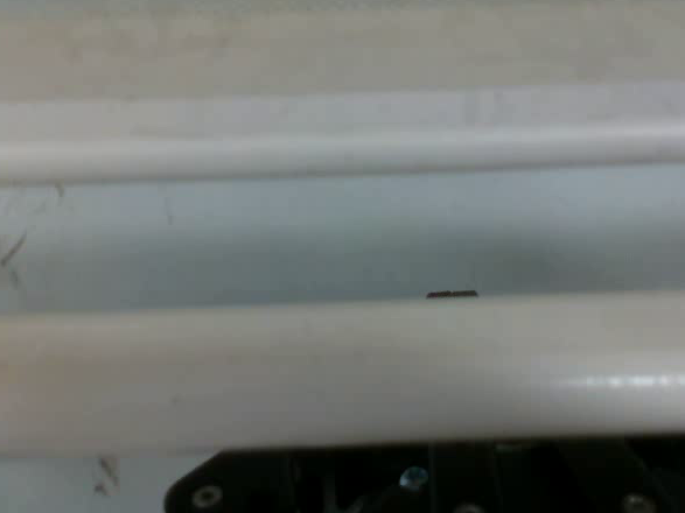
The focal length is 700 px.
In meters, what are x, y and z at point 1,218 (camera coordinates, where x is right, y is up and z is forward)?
(-0.113, 0.013, 0.237)

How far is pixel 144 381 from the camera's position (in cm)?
9.6

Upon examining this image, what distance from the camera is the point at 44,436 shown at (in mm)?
96

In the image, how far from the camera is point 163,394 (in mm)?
95

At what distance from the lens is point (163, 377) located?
0.315ft

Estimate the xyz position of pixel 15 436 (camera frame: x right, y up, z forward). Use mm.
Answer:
(-44, -24, 96)

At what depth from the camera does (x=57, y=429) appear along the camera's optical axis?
0.314 feet

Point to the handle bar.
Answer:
[344, 377]

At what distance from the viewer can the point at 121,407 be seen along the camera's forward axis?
0.312 ft

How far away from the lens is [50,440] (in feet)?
0.317

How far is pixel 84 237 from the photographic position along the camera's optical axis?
24.6 centimetres
